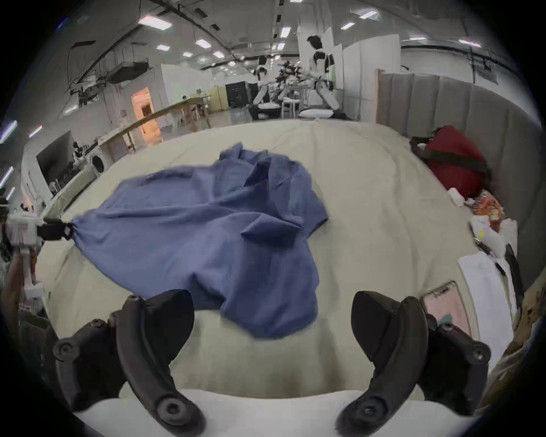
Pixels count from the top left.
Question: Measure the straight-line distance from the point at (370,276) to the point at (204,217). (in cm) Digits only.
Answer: 22.6

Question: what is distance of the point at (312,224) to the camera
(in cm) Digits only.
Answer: 19.7

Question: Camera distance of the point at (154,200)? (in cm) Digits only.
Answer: 28.2

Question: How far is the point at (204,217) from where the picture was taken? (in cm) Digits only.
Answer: 22.1

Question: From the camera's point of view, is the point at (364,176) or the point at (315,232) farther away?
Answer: point at (364,176)

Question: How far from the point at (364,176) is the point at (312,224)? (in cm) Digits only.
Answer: 19.0

